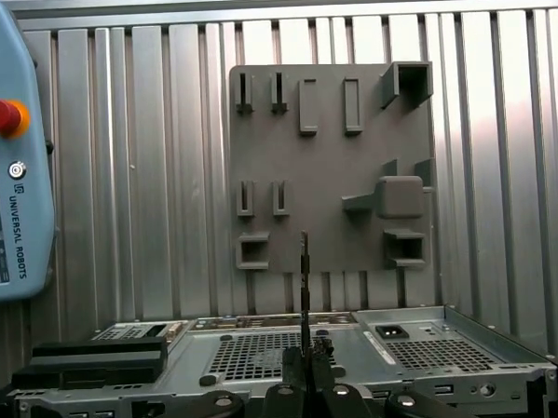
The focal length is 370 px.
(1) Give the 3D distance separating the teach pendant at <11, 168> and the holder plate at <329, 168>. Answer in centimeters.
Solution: 30.7 centimeters.
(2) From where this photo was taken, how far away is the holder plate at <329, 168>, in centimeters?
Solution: 38.2 centimeters.
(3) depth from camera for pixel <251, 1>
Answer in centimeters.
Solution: 39.4 centimeters.
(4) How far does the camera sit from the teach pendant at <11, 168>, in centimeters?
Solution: 34.7 centimeters.
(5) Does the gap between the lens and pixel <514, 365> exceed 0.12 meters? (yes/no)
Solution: Yes.
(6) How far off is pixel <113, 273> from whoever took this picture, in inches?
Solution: 15.2 inches.
